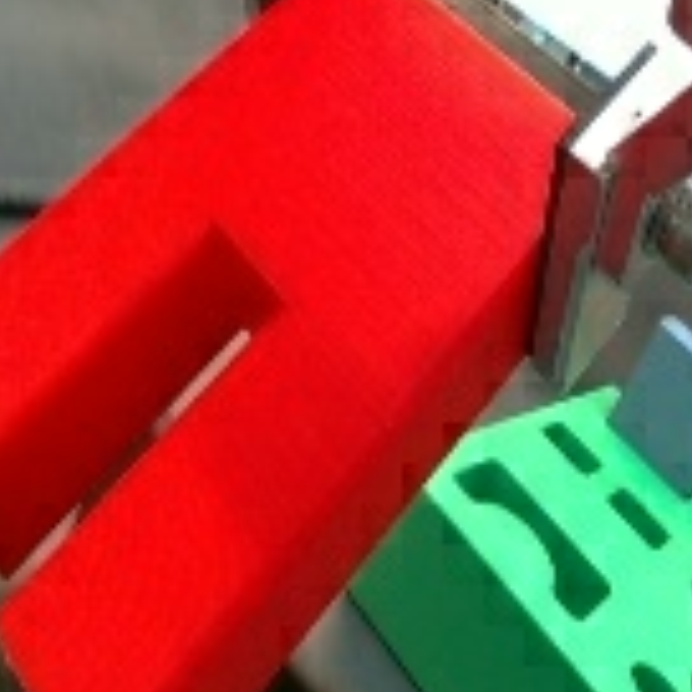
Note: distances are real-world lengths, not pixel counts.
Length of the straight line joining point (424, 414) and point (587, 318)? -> That's roughly 3.1 centimeters.
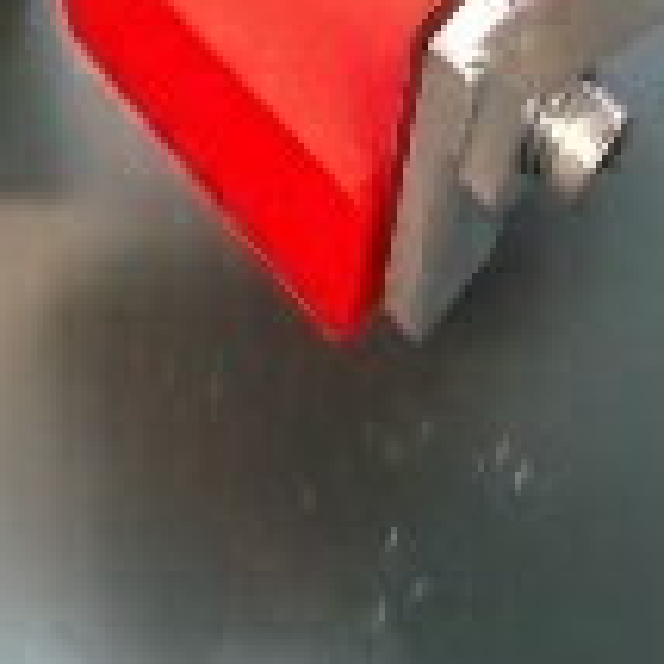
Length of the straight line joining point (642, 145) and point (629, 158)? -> That's roughly 0.4 centimeters.
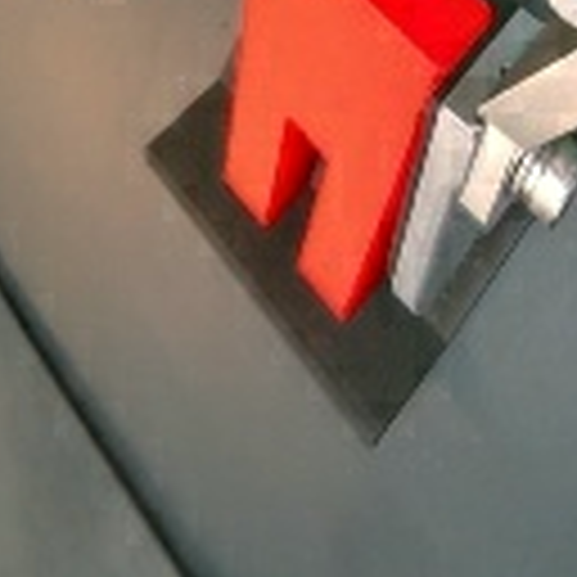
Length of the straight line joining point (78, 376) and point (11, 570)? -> That's roughly 7.5 centimeters.
